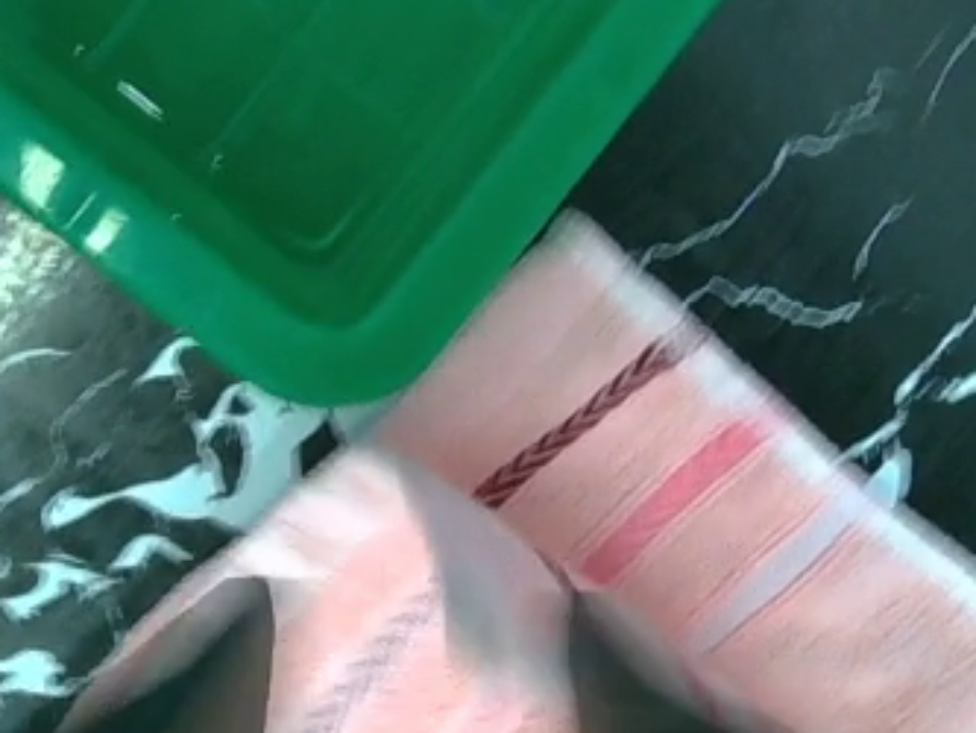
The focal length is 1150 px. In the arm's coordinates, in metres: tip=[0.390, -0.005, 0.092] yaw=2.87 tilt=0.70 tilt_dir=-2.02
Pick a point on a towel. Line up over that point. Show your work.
Towel: pixel (587, 444)
Spot straight below the gripper: (375, 528)
Error right in the image ≈ 0.043 m
Error up in the image ≈ 0.013 m
Image right, in the arm's axes = (cos(yaw), sin(yaw)) = (cos(2.87), sin(2.87)) = (-0.963, 0.268)
Image up, in the arm's axes = (-sin(yaw), cos(yaw)) = (-0.268, -0.963)
Move = error right · image right + error up · image up = 0.043 · (-0.963, 0.268) + 0.013 · (-0.268, -0.963) = (-0.045, -0.001) m
Target = tip + move = (0.390, -0.005) + (-0.045, -0.001) = (0.345, -0.006) m
Distance to move = √((-0.045)² + (-0.001)²) = 0.045 m
Lined up to begin with (within 0.02 m)? 0.045 ≥ 0.02, so no
